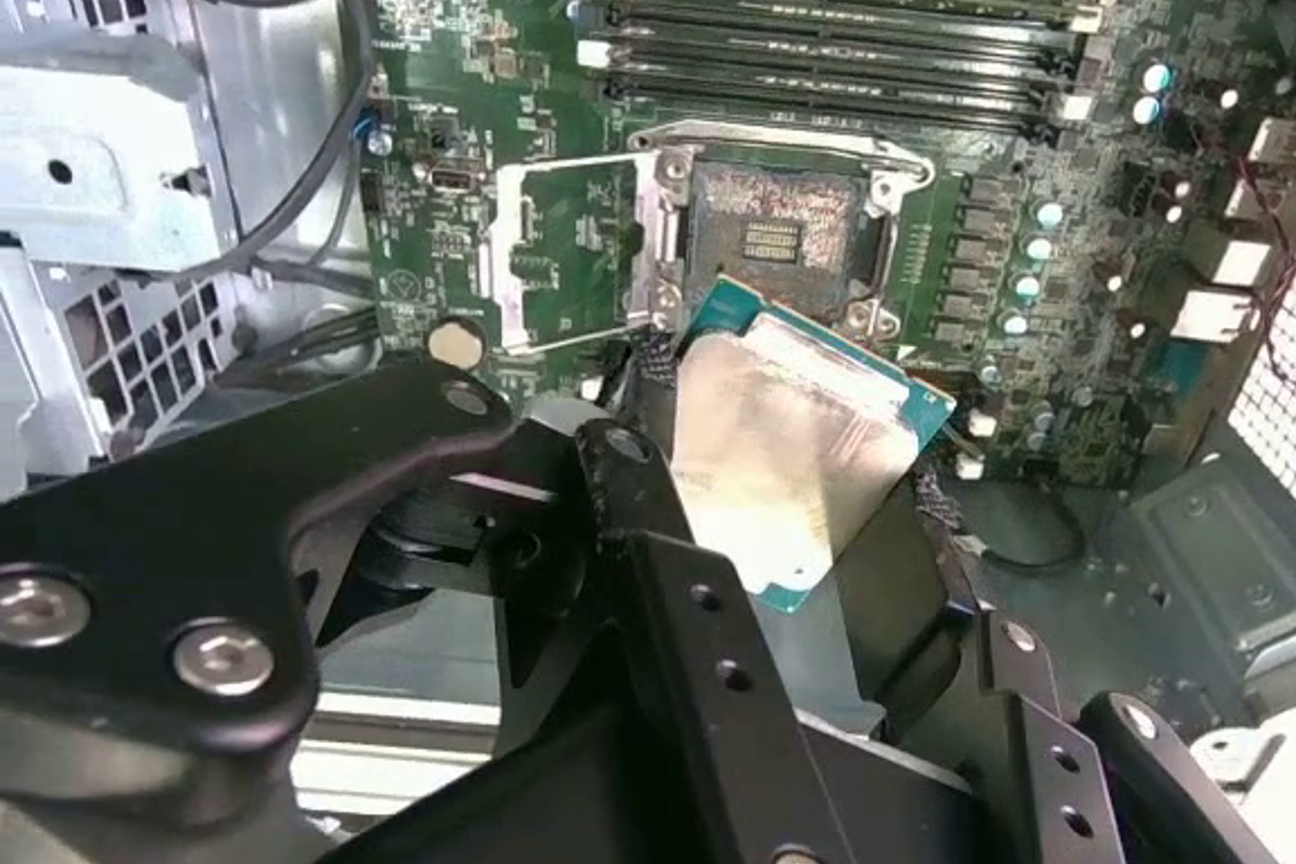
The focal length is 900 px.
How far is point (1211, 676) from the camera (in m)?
0.26
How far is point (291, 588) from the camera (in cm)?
6.9
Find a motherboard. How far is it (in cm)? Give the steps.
Pixel: (961, 169)
Edge pixels: (370, 227), (1258, 227)
Apparent span = 1258 - 370 = 888 px
Real span ≈ 30.0 cm
Depth = focal length × real span / apparent span = 900 × 30.0 / 888 = 30.4 cm
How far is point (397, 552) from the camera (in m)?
0.10
